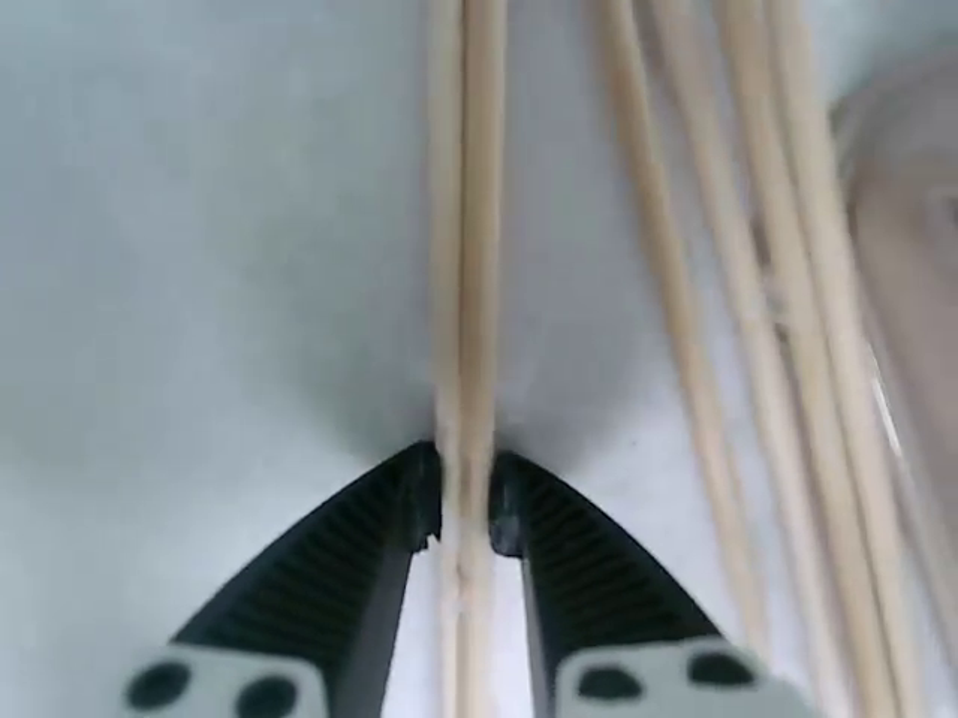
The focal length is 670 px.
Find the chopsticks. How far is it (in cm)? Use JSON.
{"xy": [481, 223], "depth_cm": 11.8}
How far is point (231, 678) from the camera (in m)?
0.07
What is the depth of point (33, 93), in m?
0.11
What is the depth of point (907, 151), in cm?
11.8
